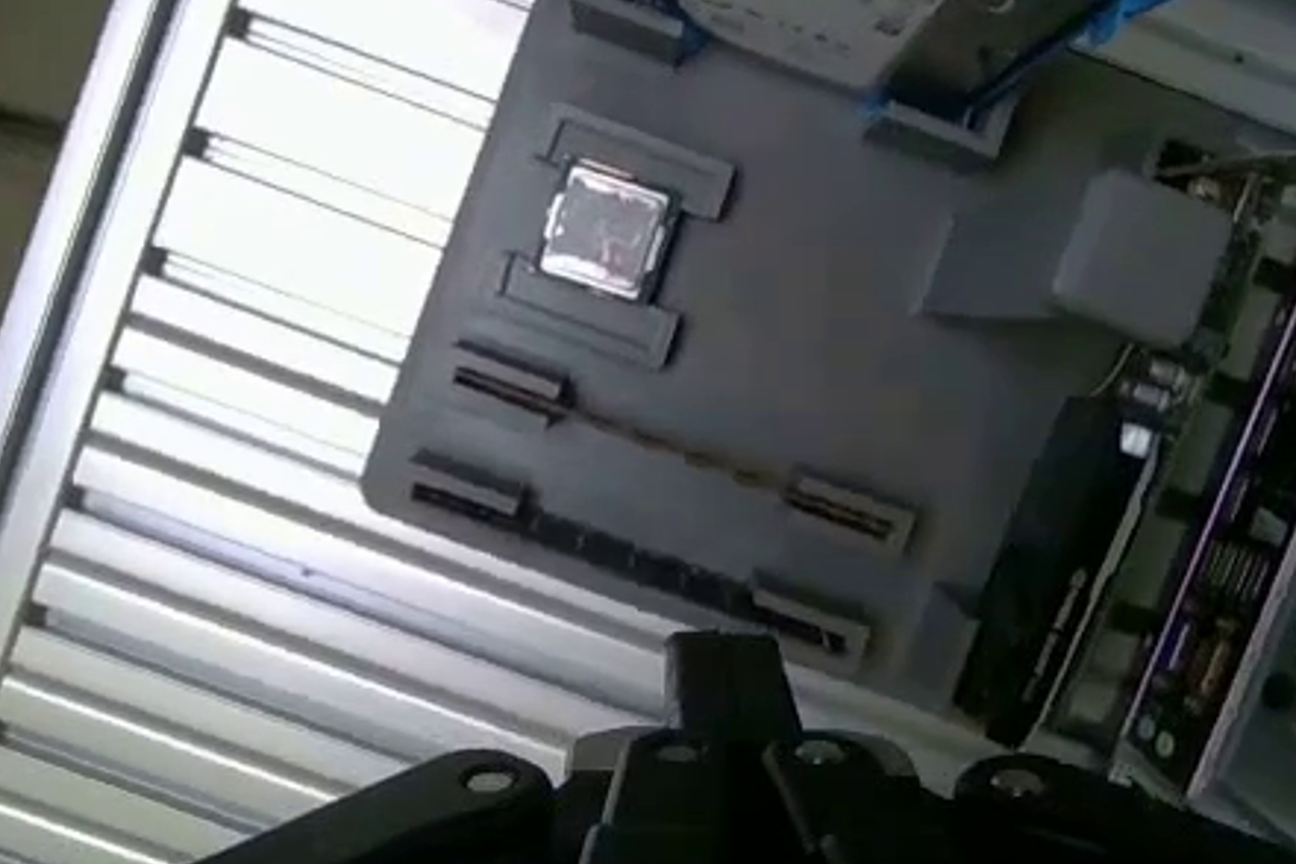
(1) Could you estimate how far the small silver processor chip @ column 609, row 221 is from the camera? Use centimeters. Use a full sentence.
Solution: The small silver processor chip @ column 609, row 221 is at a depth of 34.2 cm.
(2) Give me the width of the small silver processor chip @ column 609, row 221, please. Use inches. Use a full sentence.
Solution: The small silver processor chip @ column 609, row 221 is roughly 1.4 in across.
